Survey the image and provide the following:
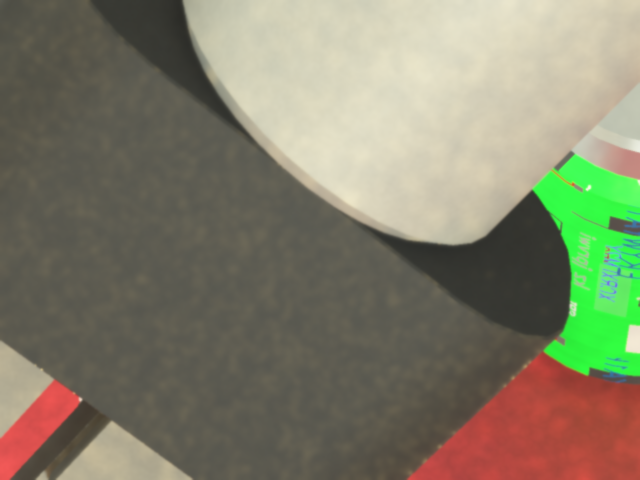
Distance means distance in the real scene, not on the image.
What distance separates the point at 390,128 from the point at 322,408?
0.150ft

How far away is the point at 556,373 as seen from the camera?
66.7cm

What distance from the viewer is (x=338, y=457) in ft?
1.047

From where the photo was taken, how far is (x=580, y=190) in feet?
1.958

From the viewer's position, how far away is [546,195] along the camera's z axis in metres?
0.611

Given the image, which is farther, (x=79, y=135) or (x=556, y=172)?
(x=556, y=172)

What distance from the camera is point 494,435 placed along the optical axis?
2.150 ft

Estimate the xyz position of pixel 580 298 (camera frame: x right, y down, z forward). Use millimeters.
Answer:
(71, 16, 633)

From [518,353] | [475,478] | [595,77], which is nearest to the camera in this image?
[595,77]

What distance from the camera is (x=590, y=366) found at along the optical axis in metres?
0.655

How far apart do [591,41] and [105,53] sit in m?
0.061

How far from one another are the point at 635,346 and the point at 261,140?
361 millimetres

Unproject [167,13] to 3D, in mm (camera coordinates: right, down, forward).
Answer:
(-20, -30, 306)

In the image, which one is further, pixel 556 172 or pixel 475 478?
pixel 475 478

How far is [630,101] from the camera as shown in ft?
1.923

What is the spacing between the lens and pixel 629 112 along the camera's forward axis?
0.584 metres

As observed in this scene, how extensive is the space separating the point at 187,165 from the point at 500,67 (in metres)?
0.044

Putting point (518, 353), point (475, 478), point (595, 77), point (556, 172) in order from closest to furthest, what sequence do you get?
point (595, 77)
point (518, 353)
point (556, 172)
point (475, 478)

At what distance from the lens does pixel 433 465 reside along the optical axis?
25.59 inches

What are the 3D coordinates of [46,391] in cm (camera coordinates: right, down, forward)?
(-7.8, 4.3, 66.7)

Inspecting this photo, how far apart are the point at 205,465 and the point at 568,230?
11.99 inches

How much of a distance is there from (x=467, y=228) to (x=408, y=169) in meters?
0.017
